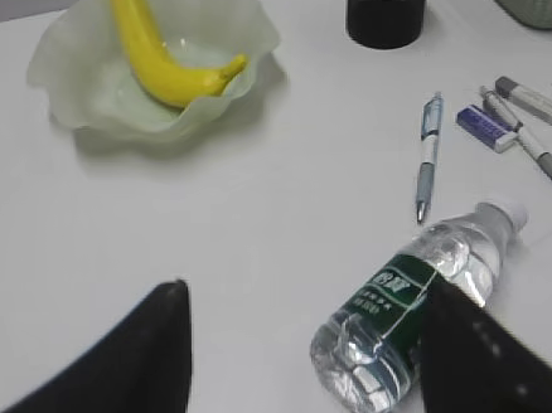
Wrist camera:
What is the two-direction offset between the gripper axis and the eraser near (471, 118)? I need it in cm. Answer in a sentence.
To line the gripper up with the eraser near (471, 118) in its own frame, it should move 15 centimetres to the right and 8 centimetres down.

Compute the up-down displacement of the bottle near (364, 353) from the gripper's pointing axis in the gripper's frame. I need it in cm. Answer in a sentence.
Moving 15 centimetres down aligns it.

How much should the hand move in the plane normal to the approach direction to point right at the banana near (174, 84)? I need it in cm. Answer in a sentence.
The gripper should go 11 centimetres to the left and 6 centimetres down.

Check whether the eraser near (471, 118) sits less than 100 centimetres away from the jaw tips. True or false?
True.

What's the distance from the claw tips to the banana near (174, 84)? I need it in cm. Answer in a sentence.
I estimate 44 centimetres.

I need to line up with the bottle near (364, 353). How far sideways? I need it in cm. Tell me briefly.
4 centimetres to the right, approximately.

